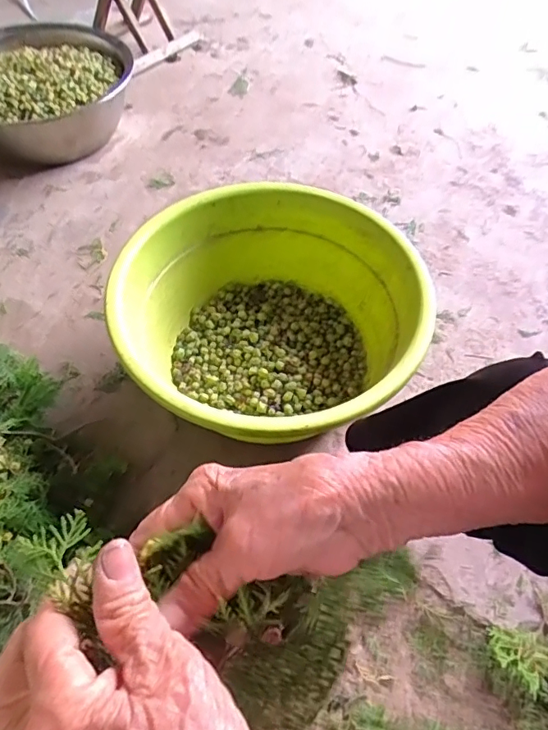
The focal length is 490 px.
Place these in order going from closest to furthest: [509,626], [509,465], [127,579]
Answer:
[127,579] → [509,465] → [509,626]

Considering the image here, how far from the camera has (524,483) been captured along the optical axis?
0.779 ft

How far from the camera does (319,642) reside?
0.257 m

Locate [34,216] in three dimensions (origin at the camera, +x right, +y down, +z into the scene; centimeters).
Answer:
(-50.0, -30.9, 103.2)

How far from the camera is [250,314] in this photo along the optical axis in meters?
0.874

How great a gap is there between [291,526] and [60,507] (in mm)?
551

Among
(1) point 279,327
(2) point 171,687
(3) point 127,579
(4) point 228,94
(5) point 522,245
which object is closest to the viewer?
(2) point 171,687

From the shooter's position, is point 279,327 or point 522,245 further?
point 522,245

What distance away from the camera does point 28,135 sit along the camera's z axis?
1029mm

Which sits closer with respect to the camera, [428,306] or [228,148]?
[428,306]

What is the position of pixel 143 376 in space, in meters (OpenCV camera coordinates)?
(-0.162, 0.014, 0.614)

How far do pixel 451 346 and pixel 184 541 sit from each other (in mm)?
746

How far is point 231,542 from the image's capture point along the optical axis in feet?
0.706

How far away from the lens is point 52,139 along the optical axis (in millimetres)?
1080

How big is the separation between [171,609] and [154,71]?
147.3 centimetres

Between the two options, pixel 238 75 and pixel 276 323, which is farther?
pixel 238 75

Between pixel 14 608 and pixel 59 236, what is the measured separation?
2.316 feet

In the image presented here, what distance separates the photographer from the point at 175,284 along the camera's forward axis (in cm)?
82.9

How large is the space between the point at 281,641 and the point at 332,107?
1.340 metres

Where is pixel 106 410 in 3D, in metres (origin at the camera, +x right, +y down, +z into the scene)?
(-0.274, 0.074, 0.806)

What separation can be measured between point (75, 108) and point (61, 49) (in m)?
0.236

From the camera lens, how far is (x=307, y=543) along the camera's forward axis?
0.217m

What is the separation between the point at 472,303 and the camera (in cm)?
94.2
